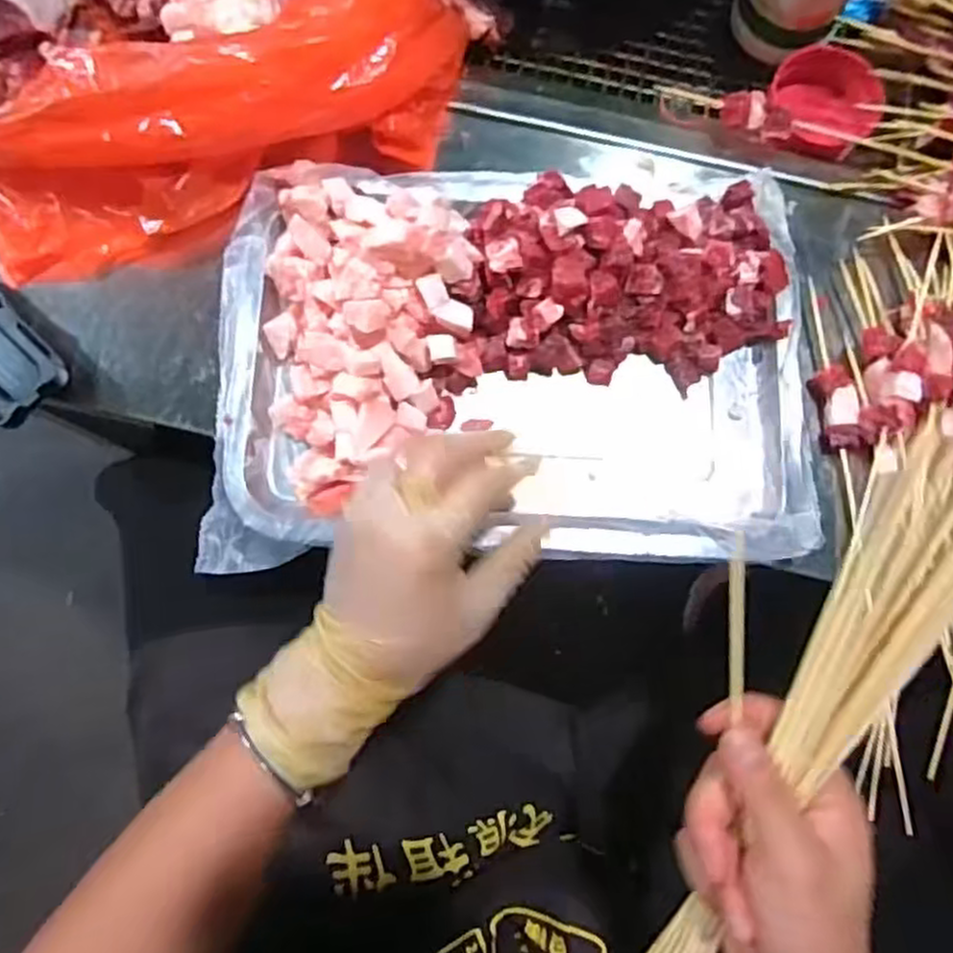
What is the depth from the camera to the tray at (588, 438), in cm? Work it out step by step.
Opposite edges: (216, 372), (800, 360)
Actual size across the line of sight ~ 31.2 cm
Size in pixels = sqrt((800 - 216)**2 + (372 - 360)**2) = 584 px
Focal length ~ 750 px
Distance = focal length * actual size / size in pixels = 750 * 31.2 / 584 = 40.1 cm
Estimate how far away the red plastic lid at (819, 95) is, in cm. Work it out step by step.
Opposite edges: (766, 95), (885, 95)
Actual size across the line of sight ~ 7.3 cm
Size in pixels = 885 - 766 = 119 px
Distance = focal length * actual size / size in pixels = 750 * 7.3 / 119 = 46.0 cm
